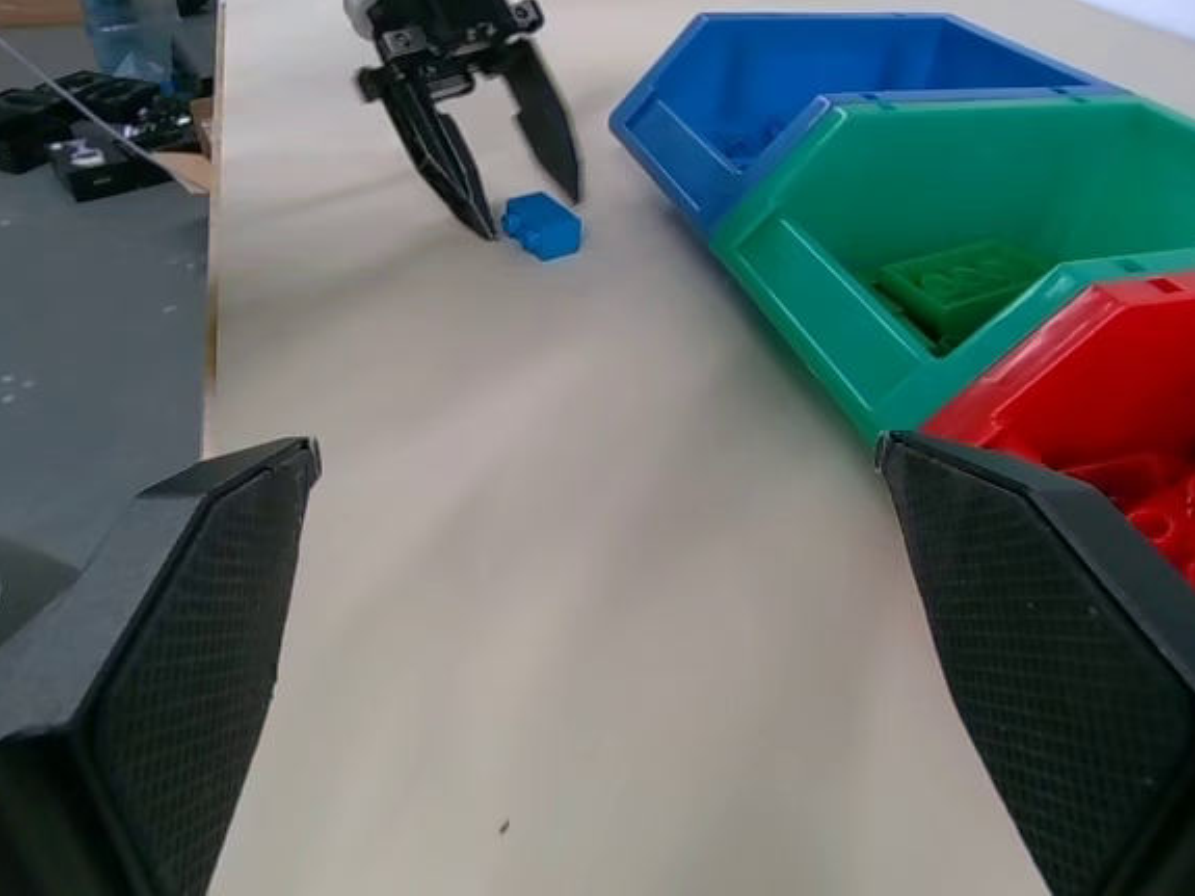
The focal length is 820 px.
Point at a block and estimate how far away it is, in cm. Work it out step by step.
Location: (543, 227)
Edge pixels: (507, 200), (577, 252)
Span in pixels = √((577 - 507)² + (252 - 200)²) = 87 px
Physical span ≈ 3.7 cm
Depth = focal length × physical span / span in pixels = 820 × 3.7 / 87 = 34.9 cm
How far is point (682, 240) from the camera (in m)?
0.361
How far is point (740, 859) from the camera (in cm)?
16.3
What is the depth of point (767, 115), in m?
0.406
